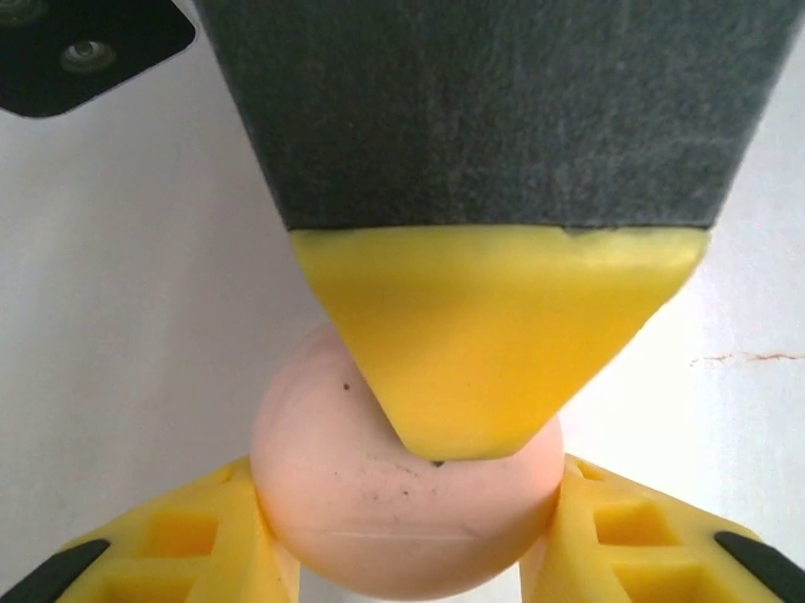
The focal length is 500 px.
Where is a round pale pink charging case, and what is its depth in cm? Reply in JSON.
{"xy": [393, 524], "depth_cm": 7.0}
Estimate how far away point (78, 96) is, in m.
0.103
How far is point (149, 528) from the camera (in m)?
0.067
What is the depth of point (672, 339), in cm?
17.0
